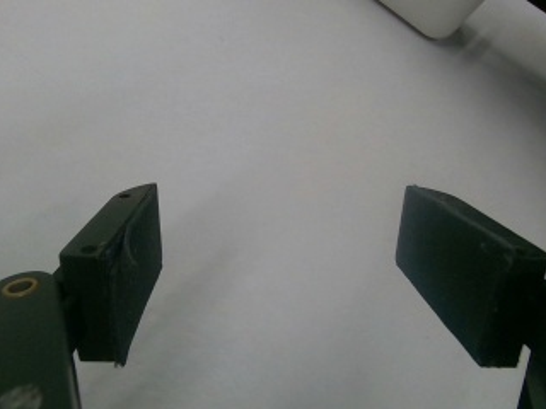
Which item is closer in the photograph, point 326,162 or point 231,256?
point 231,256

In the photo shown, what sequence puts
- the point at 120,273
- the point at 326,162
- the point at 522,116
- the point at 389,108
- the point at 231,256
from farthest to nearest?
the point at 522,116 → the point at 389,108 → the point at 326,162 → the point at 231,256 → the point at 120,273

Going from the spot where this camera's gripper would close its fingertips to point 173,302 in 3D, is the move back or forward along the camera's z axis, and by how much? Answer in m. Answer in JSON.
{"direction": "forward", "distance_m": 0.035}

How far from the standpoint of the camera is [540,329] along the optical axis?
7.2 centimetres

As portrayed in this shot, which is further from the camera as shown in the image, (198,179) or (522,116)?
(522,116)

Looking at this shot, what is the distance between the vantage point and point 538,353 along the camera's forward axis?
2.81 inches

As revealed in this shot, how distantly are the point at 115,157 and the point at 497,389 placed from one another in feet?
0.70

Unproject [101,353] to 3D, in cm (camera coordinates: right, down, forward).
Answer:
(-3.4, 2.9, 7.0)

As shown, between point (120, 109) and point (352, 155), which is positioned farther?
point (352, 155)

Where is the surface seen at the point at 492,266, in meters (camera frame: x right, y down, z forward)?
(0.043, 0.012, 0.076)

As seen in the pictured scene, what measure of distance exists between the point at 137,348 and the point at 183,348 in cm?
1.7

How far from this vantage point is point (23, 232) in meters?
0.14

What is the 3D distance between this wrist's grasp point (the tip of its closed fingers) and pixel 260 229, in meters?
0.07

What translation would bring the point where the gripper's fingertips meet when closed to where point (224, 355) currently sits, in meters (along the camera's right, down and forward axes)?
(-0.020, 0.057, 0.032)

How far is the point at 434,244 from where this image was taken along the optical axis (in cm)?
9.4

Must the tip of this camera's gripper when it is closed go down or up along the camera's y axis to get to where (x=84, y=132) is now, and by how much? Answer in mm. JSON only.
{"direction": "up", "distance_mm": 36}

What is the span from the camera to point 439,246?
9.2 cm

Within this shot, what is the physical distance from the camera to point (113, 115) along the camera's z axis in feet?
0.59

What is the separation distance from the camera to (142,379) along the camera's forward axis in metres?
0.13

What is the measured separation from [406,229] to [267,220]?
0.274 feet

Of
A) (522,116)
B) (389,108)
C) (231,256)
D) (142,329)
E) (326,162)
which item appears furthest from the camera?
(522,116)

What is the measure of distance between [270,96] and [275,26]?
0.07 meters

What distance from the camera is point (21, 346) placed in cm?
5.0

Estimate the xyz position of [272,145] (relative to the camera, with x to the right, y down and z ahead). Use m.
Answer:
(-0.001, -0.033, 0.208)

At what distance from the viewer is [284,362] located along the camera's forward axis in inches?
6.00

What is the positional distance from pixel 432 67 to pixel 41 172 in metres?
0.30

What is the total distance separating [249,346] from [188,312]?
0.03m
